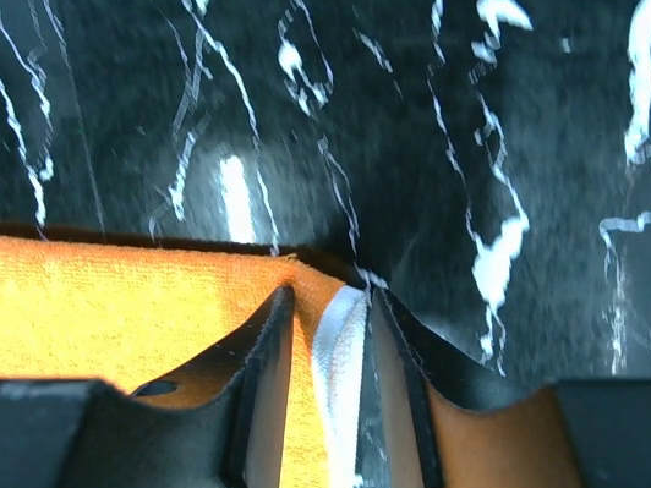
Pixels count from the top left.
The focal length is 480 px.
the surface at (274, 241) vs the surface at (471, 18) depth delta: 2.9 cm.
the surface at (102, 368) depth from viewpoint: 16.8 cm.
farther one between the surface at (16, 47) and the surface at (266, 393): The surface at (16, 47).
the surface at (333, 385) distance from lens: 15.4 cm.
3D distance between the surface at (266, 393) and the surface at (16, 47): 13.2 cm.
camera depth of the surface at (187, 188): 15.0 cm.
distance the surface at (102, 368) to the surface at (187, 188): 7.2 cm.
